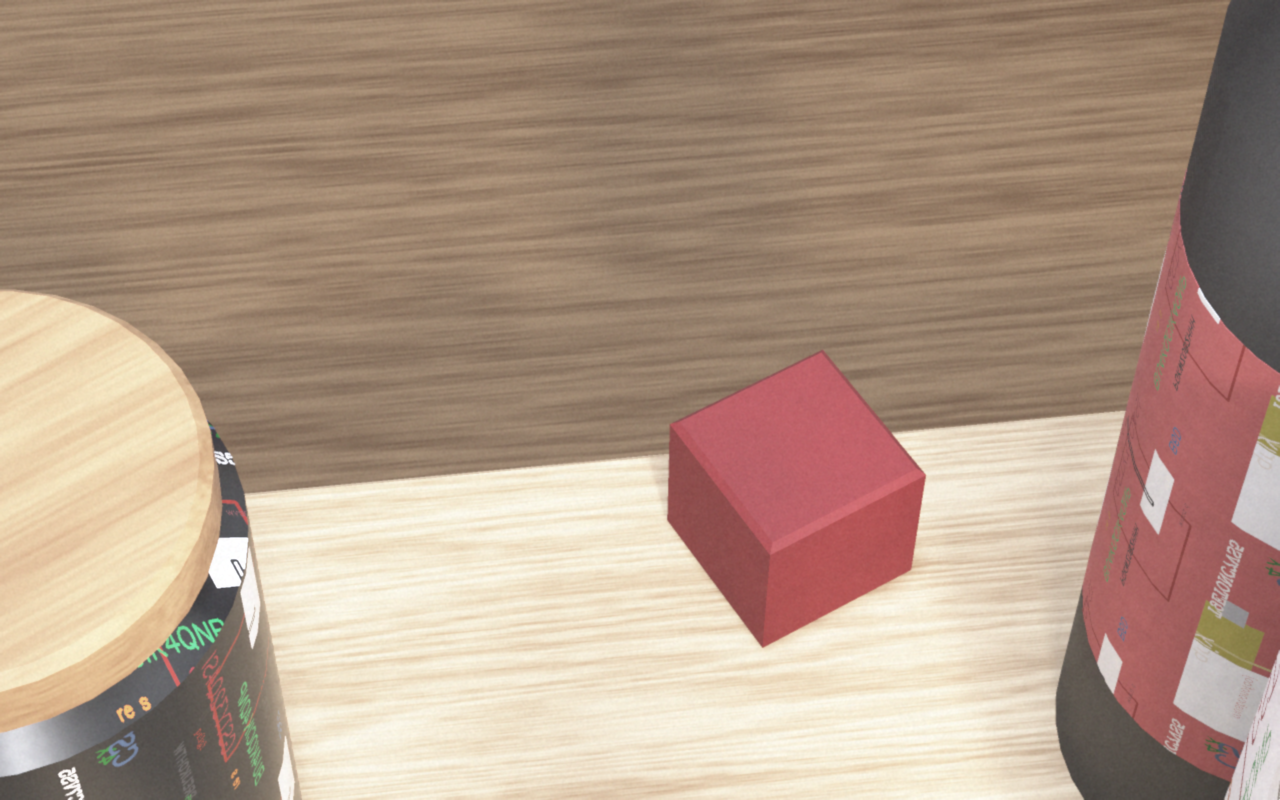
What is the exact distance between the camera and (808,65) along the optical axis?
1.57 m

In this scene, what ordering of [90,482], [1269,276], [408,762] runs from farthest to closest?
1. [408,762]
2. [90,482]
3. [1269,276]

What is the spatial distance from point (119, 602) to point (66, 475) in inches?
1.02

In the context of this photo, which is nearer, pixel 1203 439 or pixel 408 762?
pixel 1203 439

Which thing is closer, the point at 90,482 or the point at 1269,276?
the point at 1269,276

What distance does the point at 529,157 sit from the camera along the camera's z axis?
152.8 cm

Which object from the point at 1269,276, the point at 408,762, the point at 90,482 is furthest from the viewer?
the point at 408,762

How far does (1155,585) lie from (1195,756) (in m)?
0.04

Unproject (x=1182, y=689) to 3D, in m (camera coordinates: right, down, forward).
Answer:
(0.095, 0.051, 0.476)

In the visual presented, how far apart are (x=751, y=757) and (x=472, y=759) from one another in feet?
0.18

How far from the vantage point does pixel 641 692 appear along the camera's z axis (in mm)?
545

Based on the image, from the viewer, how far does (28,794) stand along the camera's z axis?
41.7 cm

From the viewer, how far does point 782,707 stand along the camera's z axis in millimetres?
543

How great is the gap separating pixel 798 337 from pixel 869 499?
0.92m

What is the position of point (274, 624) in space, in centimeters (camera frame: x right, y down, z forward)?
(-7.5, 4.6, 55.4)

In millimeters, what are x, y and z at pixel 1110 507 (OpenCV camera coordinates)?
(84, 19, 481)

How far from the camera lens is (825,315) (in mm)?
1461

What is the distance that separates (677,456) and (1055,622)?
86 millimetres

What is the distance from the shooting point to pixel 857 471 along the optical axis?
0.53 metres

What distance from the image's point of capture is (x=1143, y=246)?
1.49 m

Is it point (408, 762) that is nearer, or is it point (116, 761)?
point (116, 761)

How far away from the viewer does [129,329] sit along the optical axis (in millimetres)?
439

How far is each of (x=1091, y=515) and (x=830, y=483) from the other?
71mm
